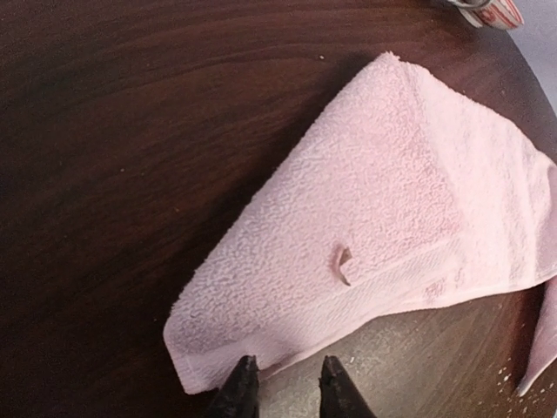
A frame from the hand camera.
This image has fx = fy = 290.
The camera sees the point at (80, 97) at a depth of 10.4 centimeters.
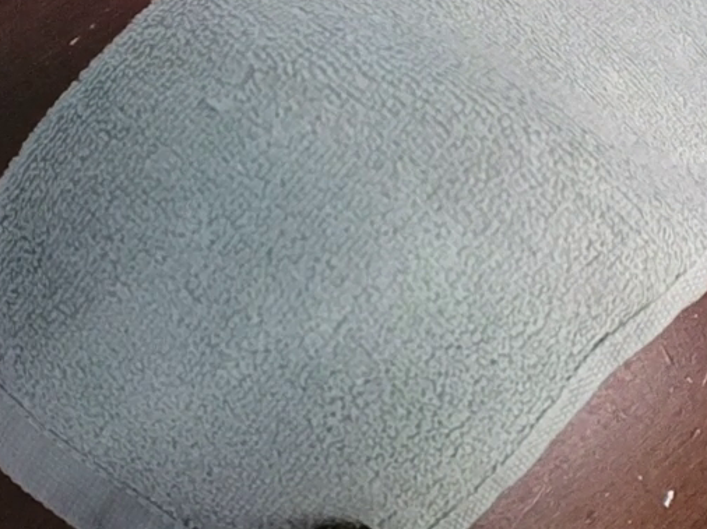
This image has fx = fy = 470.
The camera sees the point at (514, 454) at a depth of 9.3 centimeters.
